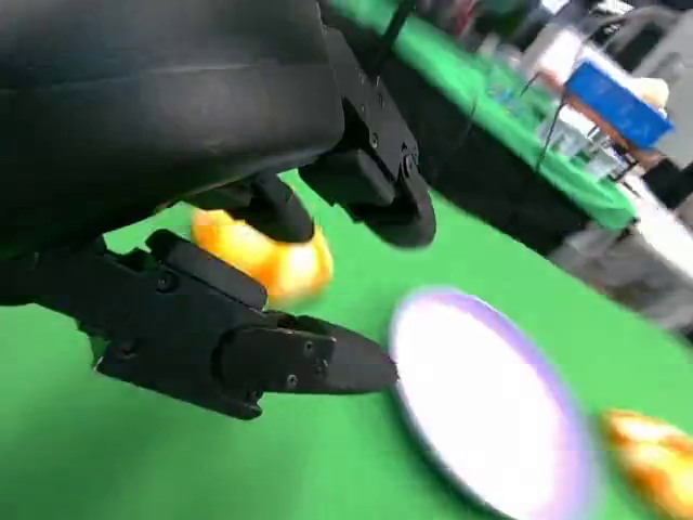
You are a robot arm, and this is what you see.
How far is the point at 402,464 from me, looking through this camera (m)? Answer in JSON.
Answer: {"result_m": 0.267}
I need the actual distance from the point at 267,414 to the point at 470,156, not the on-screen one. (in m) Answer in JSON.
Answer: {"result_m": 0.847}
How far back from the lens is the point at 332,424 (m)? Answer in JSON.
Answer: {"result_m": 0.264}
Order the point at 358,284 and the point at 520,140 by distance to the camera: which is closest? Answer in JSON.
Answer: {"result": "point at 358,284"}
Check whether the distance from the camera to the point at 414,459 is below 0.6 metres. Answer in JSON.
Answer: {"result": true}
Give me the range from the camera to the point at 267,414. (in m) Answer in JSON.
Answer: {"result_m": 0.248}
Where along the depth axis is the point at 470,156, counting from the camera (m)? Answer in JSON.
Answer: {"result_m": 0.962}
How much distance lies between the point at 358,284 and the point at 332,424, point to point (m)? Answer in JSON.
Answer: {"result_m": 0.151}
